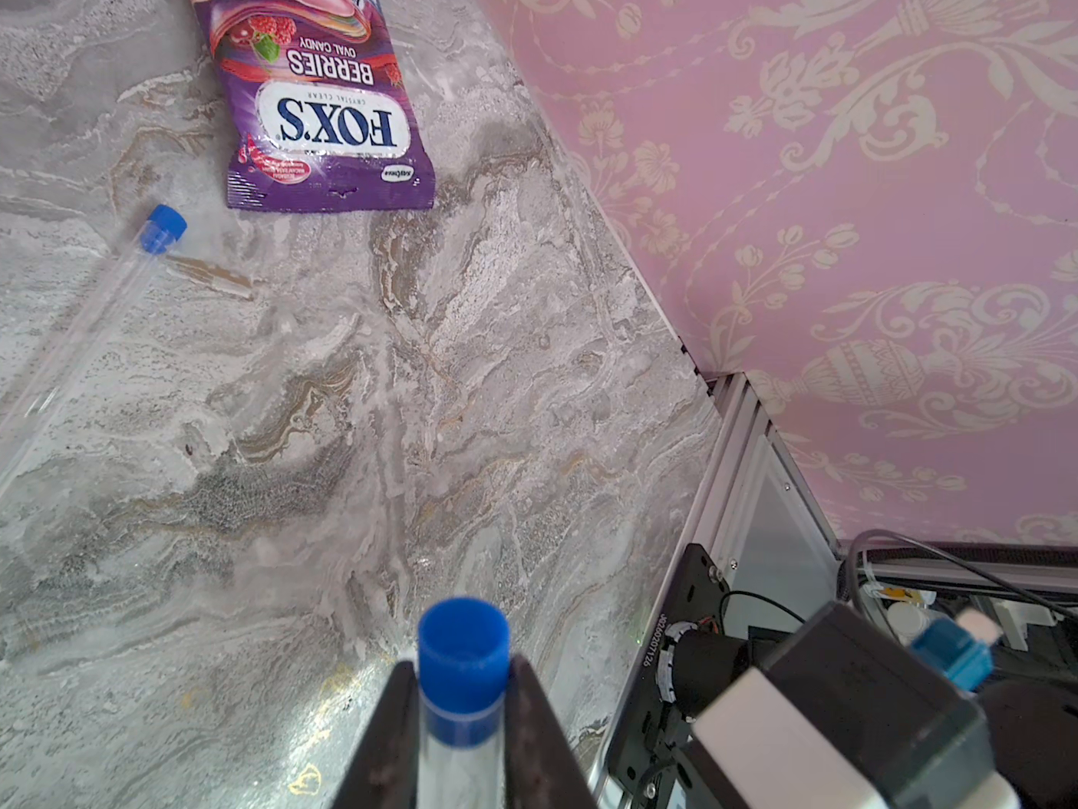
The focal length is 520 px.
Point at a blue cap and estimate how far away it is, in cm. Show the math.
Location: (461, 629)
Endpoints: (418, 655), (509, 655)
Size in pixels = 509 - 418 = 91 px
Physical size ≈ 1.5 cm
Depth = focal length × physical size / size in pixels = 520 × 1.5 / 91 = 8.6 cm
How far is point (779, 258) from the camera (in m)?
0.50
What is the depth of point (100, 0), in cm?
26.2
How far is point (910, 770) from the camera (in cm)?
9.6
